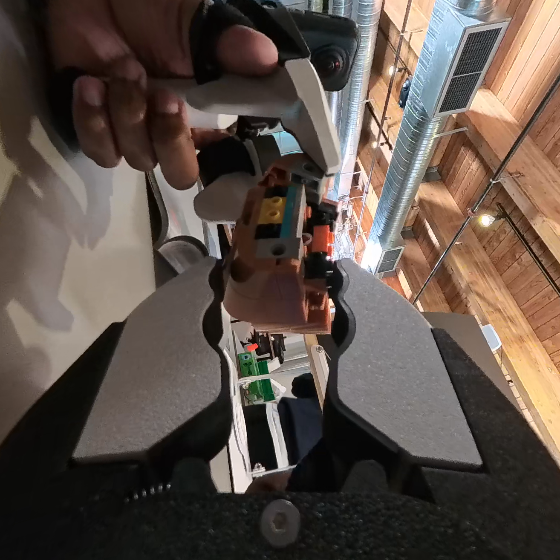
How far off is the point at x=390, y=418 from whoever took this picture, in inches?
2.7 in.
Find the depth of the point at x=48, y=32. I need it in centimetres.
19.1 cm.
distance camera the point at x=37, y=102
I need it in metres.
0.172 m.
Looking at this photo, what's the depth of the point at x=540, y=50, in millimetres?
2732 mm.
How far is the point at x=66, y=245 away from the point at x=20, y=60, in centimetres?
9.0 cm.
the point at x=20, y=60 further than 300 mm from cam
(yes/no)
No.
